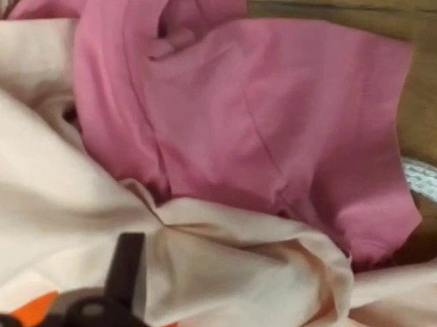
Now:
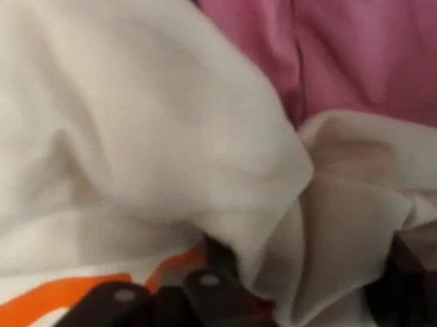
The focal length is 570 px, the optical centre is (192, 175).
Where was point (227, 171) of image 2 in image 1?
[91, 228]
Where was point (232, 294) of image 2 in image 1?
on the gripper
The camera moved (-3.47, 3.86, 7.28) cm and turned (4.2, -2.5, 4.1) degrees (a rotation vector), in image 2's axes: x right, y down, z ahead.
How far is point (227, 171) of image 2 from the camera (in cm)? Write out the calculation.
In image 1: (91, 228)
Lens distortion: small
Corrected for the turn = (91, 228) rotated by (-4.2, 2.5, -4.1) degrees = (121, 276)
Disparity in x = 121 - 227 = -106 px
Pixels from centre = 121 - 192 = -71 px
Depth = (focal length · move right - pixels from centre · move ahead) / disparity = (570 · (-3.47) - (-71) · 7.28) / (-106) = (-1977.9 - (-516.88)) / (-106) = -1461.02 / (-106) = 13.8 cm
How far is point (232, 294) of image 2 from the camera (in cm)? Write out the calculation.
In image 1: it moves with the camera, so can't triangulate
Depth by eye ≈ 12.0 cm
